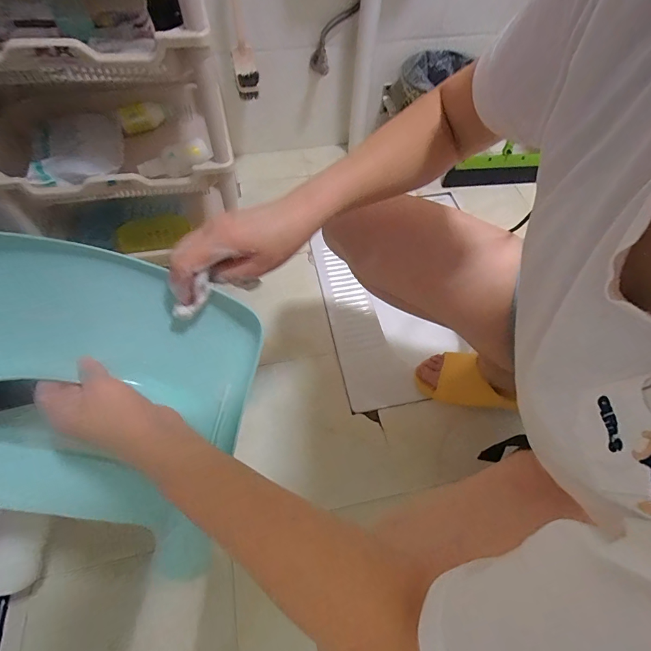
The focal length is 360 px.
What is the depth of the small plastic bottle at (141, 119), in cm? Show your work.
Edge pixels: (120, 123), (165, 113)
Actual size: about 9.8 cm
Size in pixels = sqrt((165 - 120)^2 + (123 - 113)^2) = 46 px
Depth = focal length * actual size / size in pixels = 360 * 9.8 / 46 = 76.7 cm
